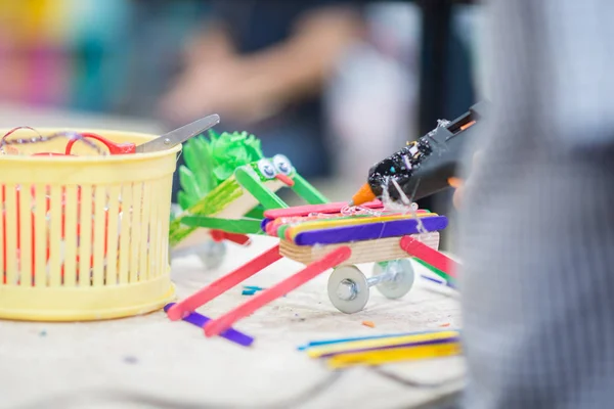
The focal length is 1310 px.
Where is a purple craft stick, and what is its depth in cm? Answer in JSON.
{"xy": [369, 230], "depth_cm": 86.1}
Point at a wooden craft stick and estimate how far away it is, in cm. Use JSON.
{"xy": [327, 220], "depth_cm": 86.6}
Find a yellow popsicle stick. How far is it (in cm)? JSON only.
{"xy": [379, 342], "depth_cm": 81.2}
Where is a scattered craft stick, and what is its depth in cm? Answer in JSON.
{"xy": [362, 338], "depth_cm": 82.4}
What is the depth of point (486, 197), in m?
0.704
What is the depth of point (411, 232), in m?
0.880
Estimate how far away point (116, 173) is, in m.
0.853
